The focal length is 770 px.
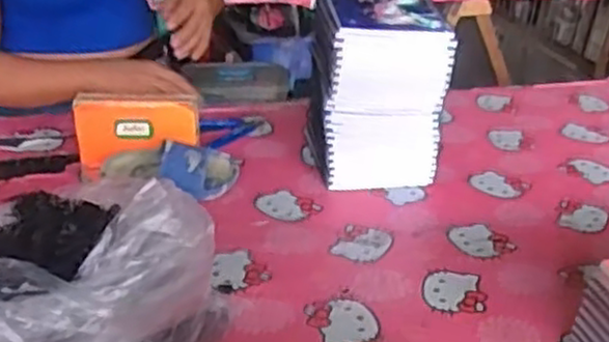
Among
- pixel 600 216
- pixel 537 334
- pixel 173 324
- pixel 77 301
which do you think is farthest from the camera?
pixel 600 216

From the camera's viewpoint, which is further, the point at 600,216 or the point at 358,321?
the point at 600,216

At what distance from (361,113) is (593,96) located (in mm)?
630

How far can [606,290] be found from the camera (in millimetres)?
718

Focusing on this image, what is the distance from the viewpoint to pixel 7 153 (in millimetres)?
1179

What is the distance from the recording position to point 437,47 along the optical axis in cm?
101.5

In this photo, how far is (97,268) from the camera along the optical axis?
682 millimetres

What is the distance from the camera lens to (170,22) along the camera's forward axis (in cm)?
114.8

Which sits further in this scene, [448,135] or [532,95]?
[532,95]

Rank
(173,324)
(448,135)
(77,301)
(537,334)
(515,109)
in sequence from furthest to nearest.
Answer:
(515,109)
(448,135)
(537,334)
(173,324)
(77,301)

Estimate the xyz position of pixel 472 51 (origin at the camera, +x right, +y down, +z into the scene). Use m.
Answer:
(0.608, -0.430, 2.782)

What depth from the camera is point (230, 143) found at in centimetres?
122.1

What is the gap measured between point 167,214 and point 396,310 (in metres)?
0.29

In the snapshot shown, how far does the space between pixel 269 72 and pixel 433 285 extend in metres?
1.86

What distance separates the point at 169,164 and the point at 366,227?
0.900ft

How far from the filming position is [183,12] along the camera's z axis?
1.16m

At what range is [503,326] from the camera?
2.713ft

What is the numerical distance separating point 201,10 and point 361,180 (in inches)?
14.03

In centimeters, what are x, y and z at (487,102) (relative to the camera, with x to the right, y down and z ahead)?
(34.3, -12.8, 143.5)

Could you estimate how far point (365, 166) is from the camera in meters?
1.09

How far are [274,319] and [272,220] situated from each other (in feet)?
0.72

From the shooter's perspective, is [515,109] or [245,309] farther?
[515,109]

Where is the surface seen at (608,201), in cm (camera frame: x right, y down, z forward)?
(44.7, 4.5, 110.2)
